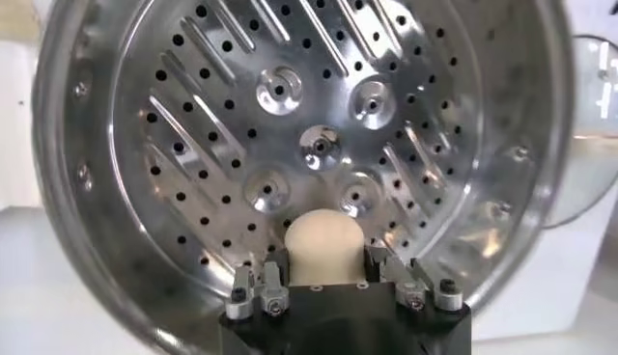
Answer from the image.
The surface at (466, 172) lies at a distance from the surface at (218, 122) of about 21.0 centimetres.
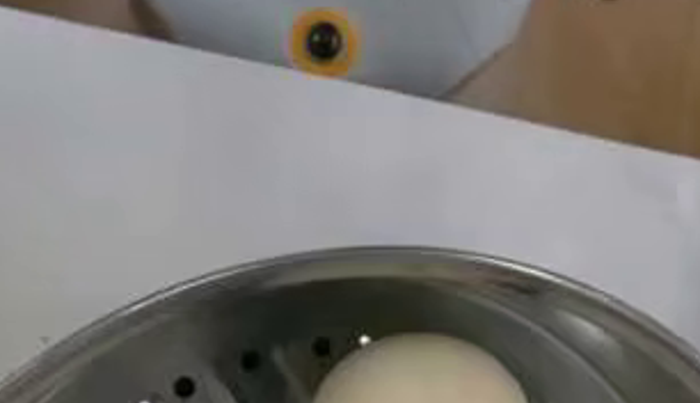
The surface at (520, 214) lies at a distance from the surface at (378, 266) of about 25.3 centimetres.
